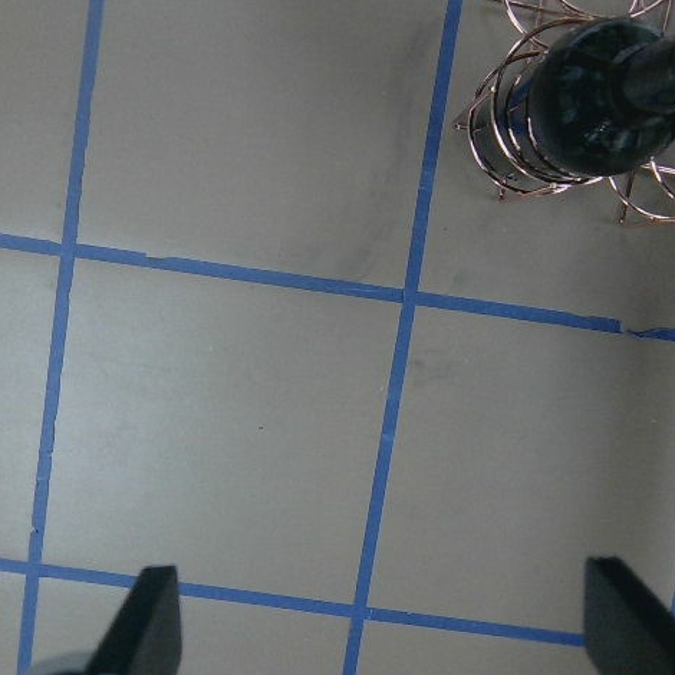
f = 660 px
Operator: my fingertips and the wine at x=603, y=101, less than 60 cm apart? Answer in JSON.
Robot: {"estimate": true}
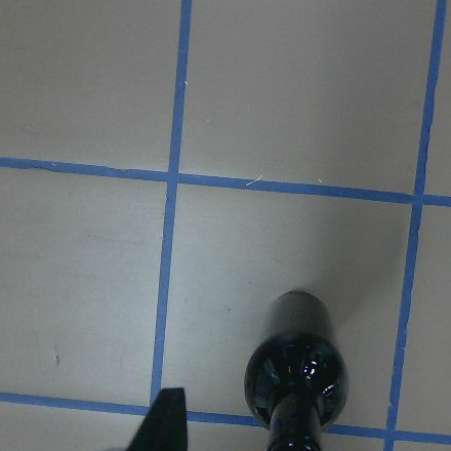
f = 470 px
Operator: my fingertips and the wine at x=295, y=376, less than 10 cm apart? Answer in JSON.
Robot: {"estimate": false}
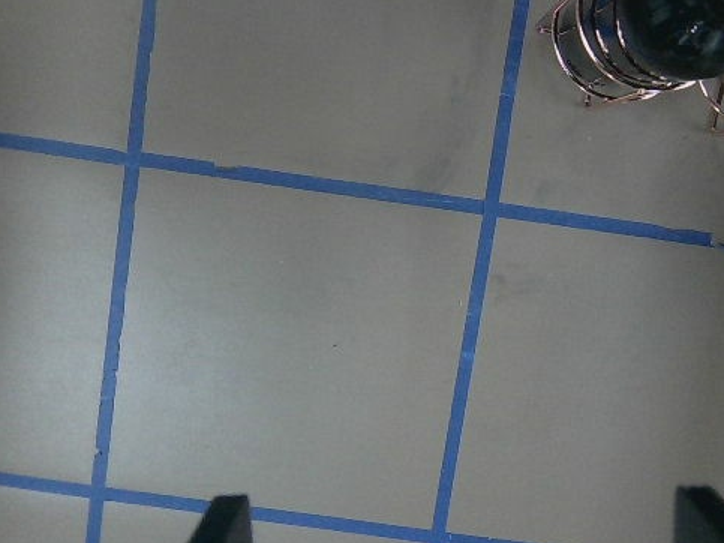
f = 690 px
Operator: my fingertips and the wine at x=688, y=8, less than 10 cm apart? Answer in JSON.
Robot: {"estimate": false}
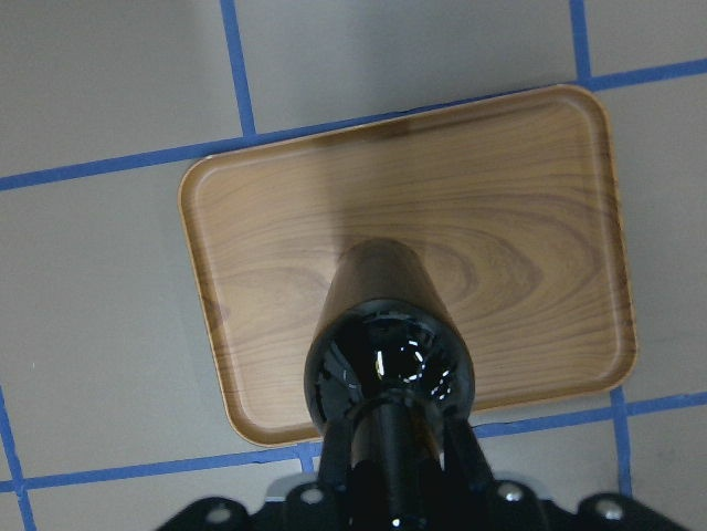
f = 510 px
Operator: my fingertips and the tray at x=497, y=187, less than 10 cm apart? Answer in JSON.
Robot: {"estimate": false}
